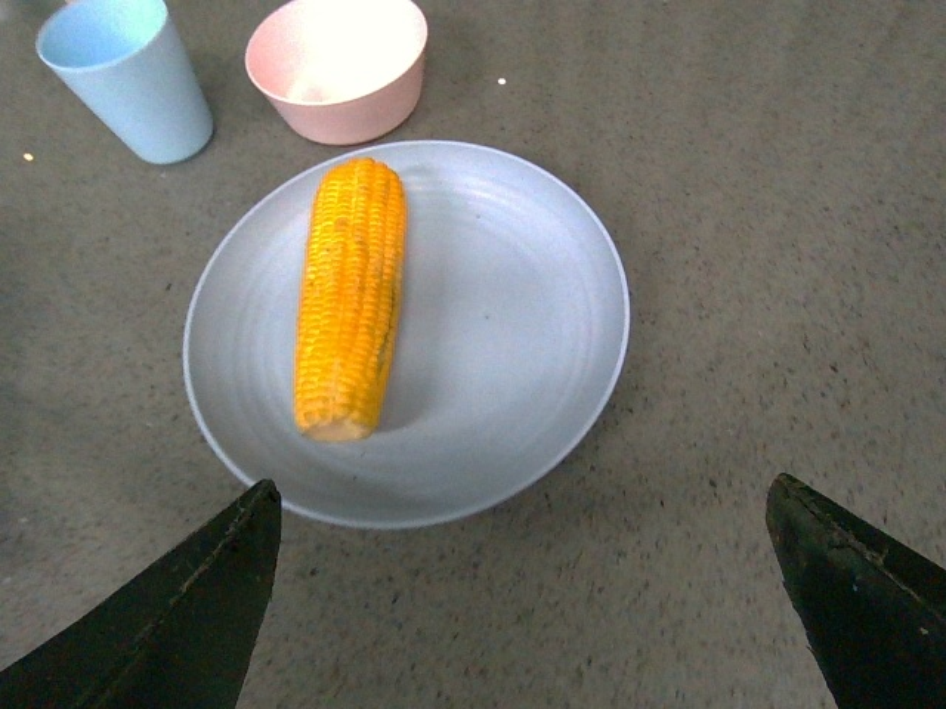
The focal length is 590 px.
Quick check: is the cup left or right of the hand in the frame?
left
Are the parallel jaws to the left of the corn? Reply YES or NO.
NO
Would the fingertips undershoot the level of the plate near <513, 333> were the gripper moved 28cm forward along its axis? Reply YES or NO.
NO
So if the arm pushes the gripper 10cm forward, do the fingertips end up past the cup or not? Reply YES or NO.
NO
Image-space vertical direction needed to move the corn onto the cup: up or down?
up
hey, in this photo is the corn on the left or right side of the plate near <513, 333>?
left
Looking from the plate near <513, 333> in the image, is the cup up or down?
up
